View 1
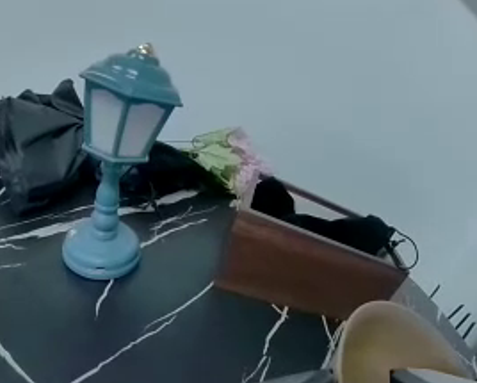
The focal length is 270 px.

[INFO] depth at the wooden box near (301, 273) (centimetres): 26
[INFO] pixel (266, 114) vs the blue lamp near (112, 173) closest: blue lamp near (112, 173)
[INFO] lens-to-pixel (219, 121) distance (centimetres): 59
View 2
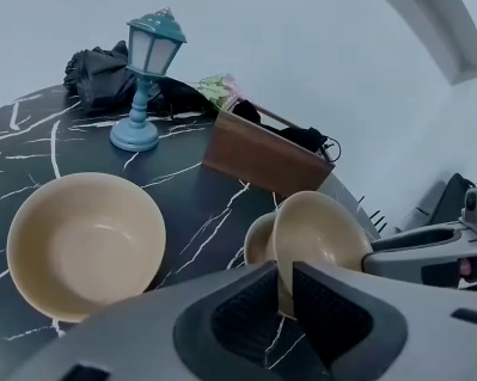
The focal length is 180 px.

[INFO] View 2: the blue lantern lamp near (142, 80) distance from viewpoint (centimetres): 21
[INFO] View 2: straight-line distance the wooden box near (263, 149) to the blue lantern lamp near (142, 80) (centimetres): 19
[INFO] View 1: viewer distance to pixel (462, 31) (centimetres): 46
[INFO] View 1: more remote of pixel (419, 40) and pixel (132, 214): pixel (419, 40)
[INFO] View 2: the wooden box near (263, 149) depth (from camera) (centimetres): 26
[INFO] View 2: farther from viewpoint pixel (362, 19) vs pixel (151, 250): pixel (362, 19)
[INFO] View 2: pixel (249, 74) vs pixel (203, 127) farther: pixel (249, 74)
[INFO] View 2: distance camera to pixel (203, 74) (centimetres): 51
